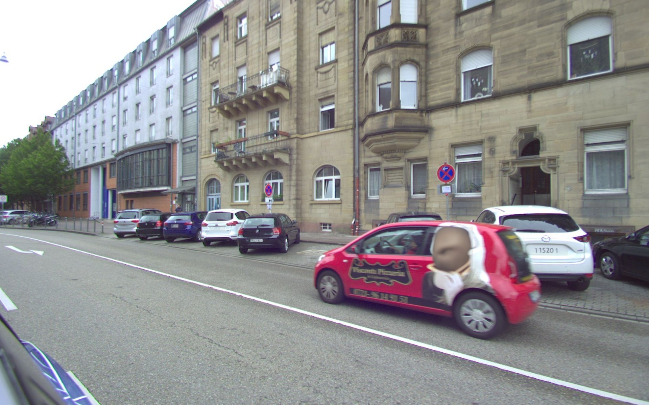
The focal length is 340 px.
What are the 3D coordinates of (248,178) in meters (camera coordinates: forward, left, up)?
(21.98, 4.61, 1.46)

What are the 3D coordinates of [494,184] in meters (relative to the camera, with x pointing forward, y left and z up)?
(12.66, -6.56, 0.61)

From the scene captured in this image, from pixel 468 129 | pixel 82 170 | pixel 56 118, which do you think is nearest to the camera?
pixel 468 129

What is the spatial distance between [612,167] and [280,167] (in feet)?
48.7

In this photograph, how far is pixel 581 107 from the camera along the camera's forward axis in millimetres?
11003

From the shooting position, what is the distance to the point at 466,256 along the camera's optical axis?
18.7ft

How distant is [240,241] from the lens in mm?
11779

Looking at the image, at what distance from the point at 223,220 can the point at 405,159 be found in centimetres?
833

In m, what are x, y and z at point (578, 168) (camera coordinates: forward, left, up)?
(11.01, -8.47, 1.04)

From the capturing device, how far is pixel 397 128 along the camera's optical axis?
558 inches

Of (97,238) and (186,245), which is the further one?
(97,238)

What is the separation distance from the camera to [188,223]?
15.9m

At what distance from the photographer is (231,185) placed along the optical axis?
76.3 ft

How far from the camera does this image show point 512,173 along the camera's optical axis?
487 inches

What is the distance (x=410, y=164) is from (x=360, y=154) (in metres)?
2.62

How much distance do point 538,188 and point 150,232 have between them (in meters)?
18.2

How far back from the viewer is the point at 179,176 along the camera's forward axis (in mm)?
29397

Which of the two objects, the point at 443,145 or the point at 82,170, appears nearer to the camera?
the point at 443,145

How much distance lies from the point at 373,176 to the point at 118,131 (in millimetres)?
35030

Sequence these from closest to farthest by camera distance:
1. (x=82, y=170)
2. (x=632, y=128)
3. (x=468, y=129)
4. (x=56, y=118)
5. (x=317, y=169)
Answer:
(x=632, y=128) → (x=468, y=129) → (x=317, y=169) → (x=82, y=170) → (x=56, y=118)

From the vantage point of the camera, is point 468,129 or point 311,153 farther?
point 311,153

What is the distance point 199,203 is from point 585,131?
24.2 m

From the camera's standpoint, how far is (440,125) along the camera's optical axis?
553 inches
